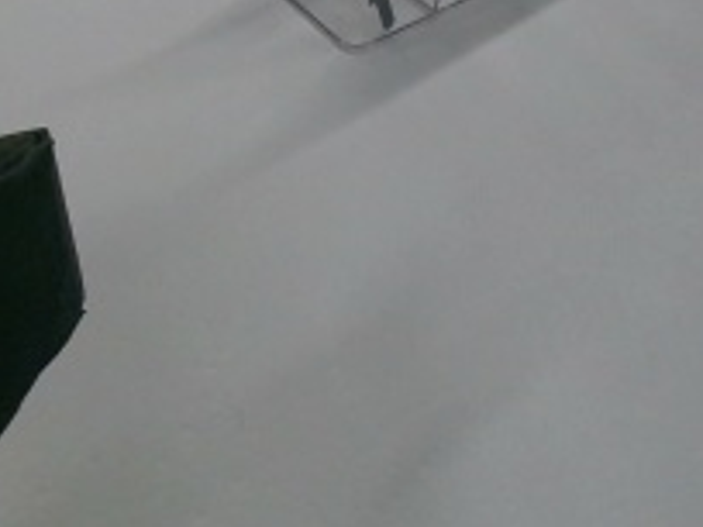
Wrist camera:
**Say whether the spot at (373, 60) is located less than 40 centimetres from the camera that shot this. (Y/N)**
Y

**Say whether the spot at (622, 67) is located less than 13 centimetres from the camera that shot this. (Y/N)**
N

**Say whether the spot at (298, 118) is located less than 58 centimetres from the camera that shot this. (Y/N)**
Y

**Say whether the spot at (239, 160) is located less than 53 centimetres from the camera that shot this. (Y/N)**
Y

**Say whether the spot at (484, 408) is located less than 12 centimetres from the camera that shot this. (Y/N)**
N

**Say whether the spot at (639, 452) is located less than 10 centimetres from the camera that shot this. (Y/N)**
N

